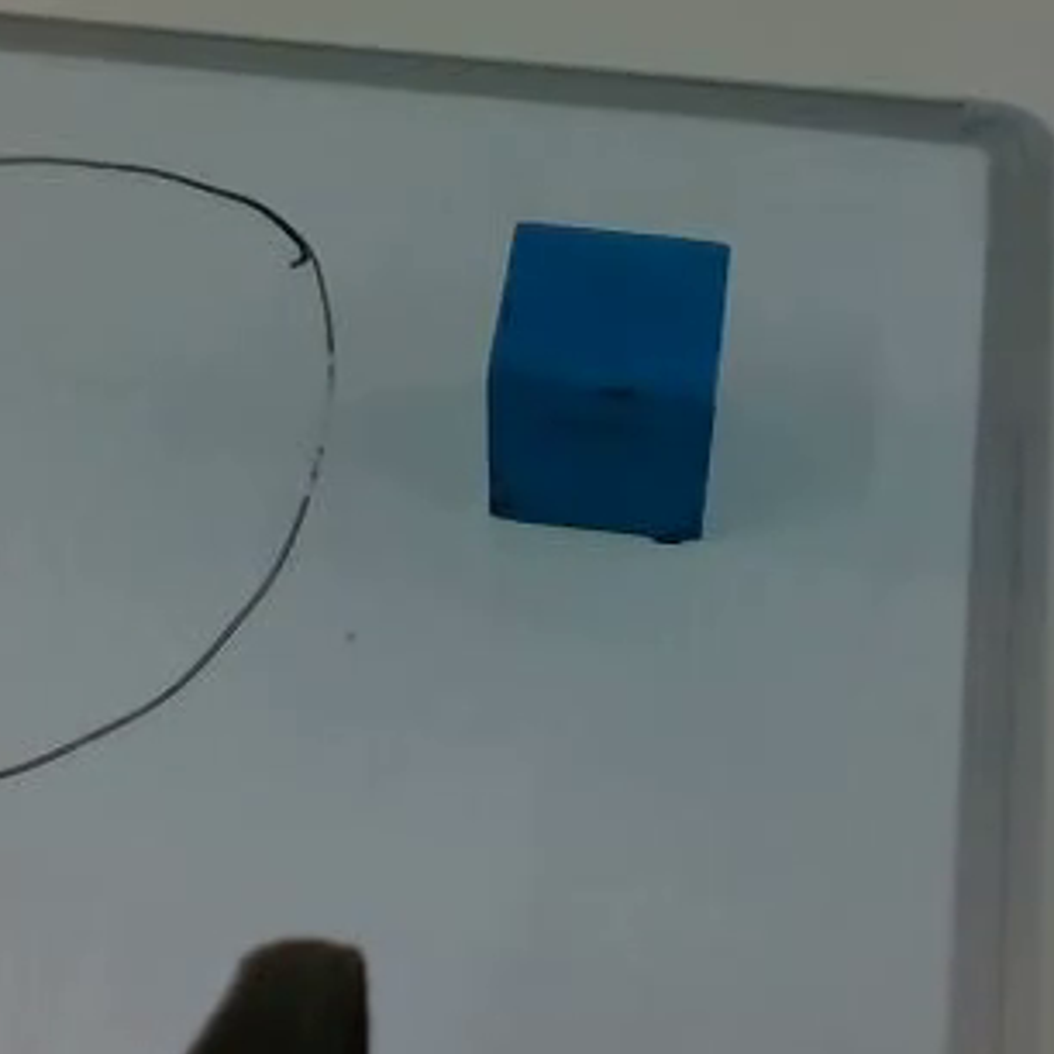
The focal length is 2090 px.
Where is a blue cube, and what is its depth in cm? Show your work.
Pixel: (611, 315)
Edges: (588, 528), (618, 234)
Apparent span = sqrt((618 - 588)^2 + (528 - 234)^2) = 296 px
Physical span: about 6.6 cm
Depth = focal length * physical span / apparent span = 2090 * 6.6 / 296 = 46.6 cm
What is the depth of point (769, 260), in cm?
53.5
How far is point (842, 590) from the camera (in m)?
0.46
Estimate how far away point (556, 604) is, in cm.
46.4
